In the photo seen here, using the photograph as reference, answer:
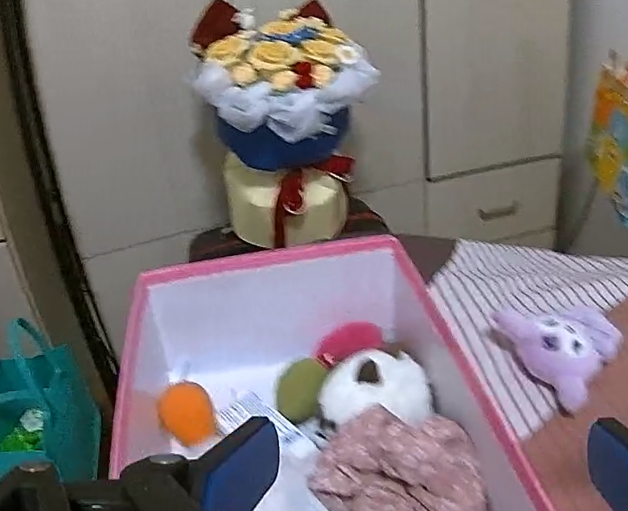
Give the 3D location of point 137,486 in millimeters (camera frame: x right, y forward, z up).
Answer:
(-30, 91, -37)

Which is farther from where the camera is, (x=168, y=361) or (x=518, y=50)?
(x=518, y=50)

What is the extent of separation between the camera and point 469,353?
0.500 metres

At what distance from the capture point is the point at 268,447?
14.0 centimetres

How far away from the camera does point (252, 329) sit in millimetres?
488

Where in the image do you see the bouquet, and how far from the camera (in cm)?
[285, 72], 78.2 cm

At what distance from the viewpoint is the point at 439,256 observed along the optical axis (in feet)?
2.186

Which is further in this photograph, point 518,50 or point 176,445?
point 518,50

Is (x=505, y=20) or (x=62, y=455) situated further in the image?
(x=505, y=20)

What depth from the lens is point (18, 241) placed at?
1.165 meters

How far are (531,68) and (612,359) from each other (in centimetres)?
86.3

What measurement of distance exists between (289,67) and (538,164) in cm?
72.7

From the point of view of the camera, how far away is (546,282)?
1.997 ft

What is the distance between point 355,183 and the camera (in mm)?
1176

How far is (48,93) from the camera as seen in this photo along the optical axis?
93.4 cm

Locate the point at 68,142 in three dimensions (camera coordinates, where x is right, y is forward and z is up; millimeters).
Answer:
(-436, 982, 197)

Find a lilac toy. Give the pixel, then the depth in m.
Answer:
(552,344), 0.450 m

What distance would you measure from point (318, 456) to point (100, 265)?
0.823 meters

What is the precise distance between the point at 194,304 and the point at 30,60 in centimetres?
69.6
